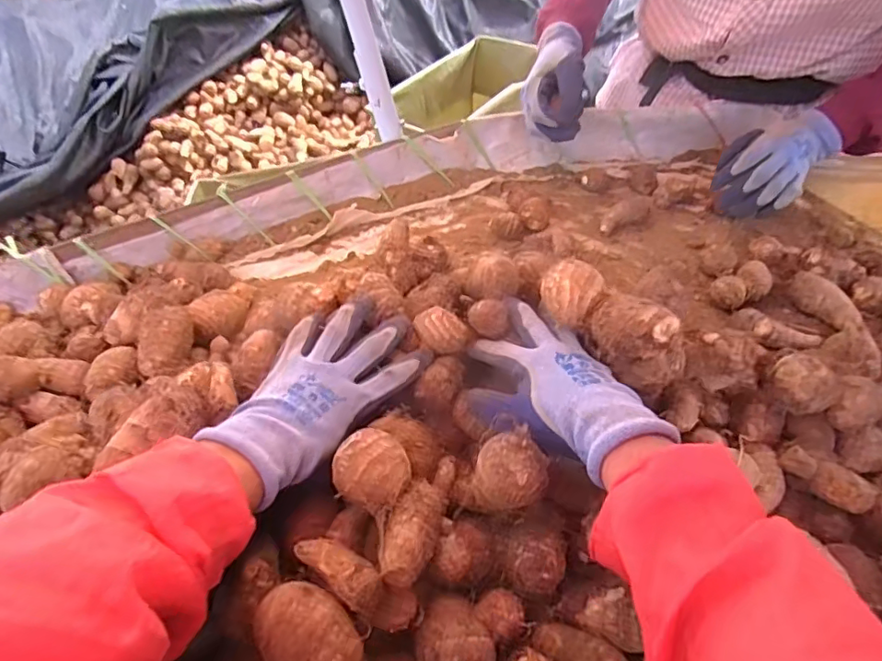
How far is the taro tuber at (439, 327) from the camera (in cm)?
47.9
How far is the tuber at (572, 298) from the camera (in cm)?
43.6
